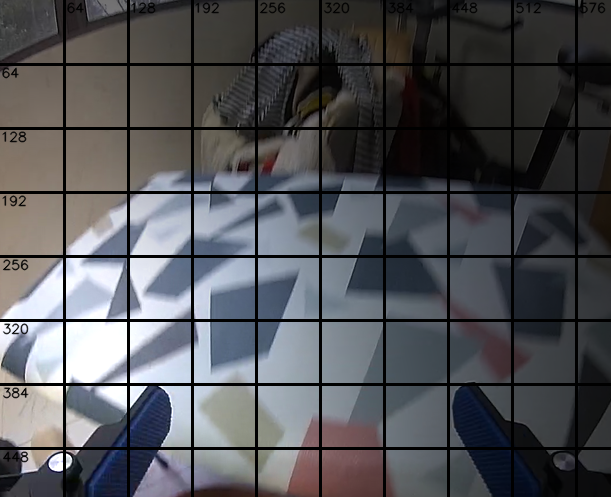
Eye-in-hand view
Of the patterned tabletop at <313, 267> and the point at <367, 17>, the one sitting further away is the point at <367, 17>.
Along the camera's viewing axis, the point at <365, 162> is 90.6 cm out.
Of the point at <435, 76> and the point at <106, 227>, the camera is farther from the point at <435, 76>.
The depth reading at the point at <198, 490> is 35.4 cm.
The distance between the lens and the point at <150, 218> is 61.0 cm.
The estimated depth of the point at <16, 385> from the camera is 86.6 cm.
